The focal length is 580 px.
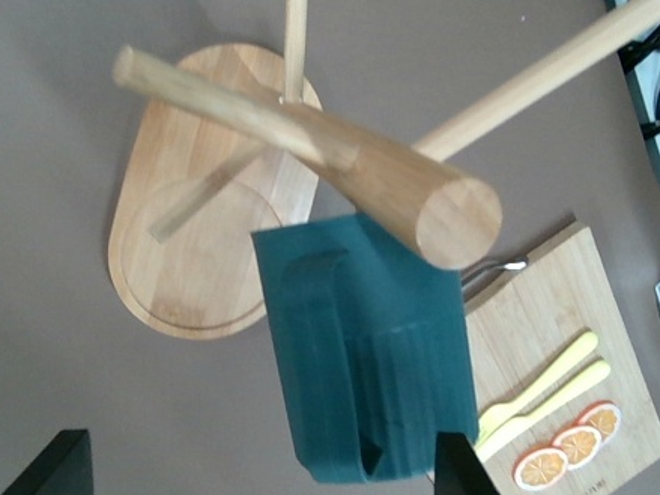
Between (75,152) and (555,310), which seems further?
(555,310)

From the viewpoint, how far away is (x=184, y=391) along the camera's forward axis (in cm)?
46.6

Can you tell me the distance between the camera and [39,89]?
36.0cm

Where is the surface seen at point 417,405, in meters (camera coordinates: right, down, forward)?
(0.029, 0.053, 0.196)

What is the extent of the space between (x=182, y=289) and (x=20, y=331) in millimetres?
119

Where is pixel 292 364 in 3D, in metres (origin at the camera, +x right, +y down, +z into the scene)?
(-0.012, 0.037, 0.185)

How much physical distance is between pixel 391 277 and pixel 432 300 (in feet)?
0.051

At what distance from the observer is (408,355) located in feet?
0.631

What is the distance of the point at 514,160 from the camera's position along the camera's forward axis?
493mm

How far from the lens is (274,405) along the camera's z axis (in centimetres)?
49.9

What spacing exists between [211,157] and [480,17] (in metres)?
0.227

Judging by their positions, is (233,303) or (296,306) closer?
(296,306)

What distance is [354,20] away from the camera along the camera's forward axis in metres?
0.410

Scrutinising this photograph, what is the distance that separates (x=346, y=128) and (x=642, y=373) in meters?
0.564

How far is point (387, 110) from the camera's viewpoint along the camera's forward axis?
44.1cm

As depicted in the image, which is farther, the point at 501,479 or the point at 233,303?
the point at 501,479

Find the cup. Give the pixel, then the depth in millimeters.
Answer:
(370, 346), 190 millimeters

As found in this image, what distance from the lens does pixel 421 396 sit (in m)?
0.196
